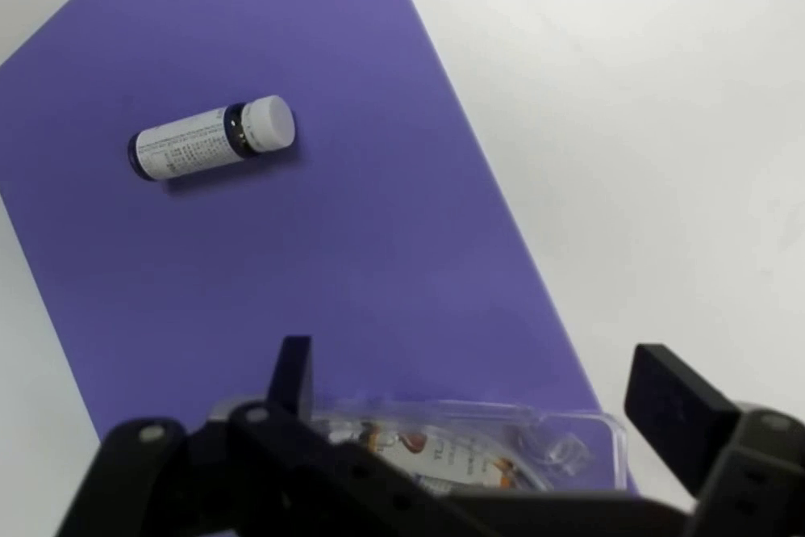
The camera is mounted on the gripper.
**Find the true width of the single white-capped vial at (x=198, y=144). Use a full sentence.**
The single white-capped vial at (x=198, y=144) is roughly 24 millimeters across.

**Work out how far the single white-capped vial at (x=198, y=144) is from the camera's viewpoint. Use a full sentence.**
The single white-capped vial at (x=198, y=144) appears at a camera distance of 261 millimeters.

